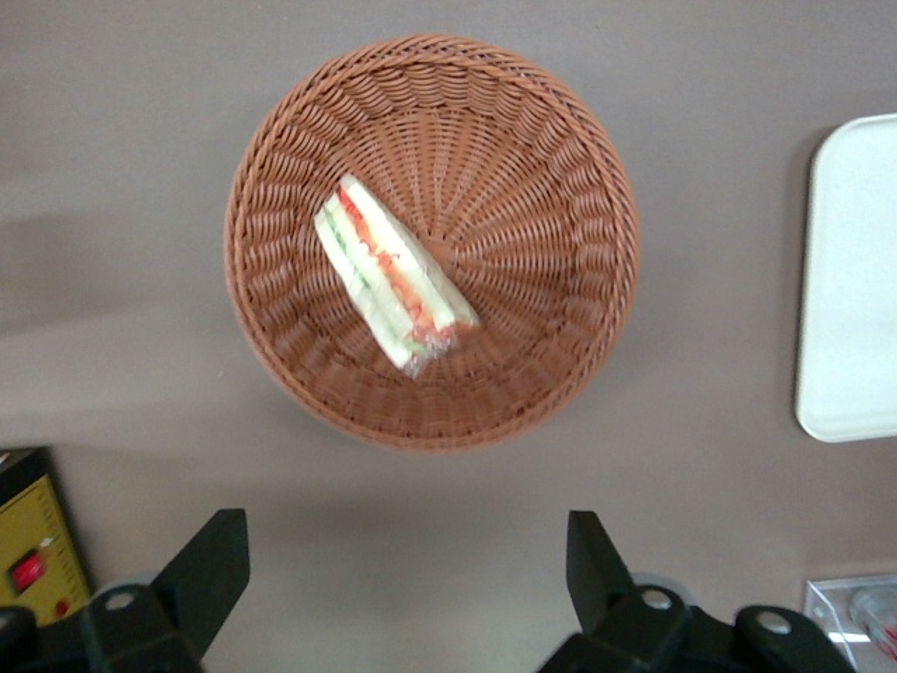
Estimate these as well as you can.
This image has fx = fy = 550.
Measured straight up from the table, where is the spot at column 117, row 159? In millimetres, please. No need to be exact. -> 0
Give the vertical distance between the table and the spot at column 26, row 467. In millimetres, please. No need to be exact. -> 25
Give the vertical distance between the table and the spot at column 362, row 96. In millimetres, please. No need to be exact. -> 37
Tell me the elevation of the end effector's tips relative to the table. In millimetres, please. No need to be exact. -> 296
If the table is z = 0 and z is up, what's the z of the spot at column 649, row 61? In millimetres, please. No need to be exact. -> 0
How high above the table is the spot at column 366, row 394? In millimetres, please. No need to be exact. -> 30
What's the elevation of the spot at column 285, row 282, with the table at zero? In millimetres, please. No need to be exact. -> 21
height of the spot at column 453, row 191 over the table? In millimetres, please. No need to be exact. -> 17
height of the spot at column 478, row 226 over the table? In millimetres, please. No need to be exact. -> 19
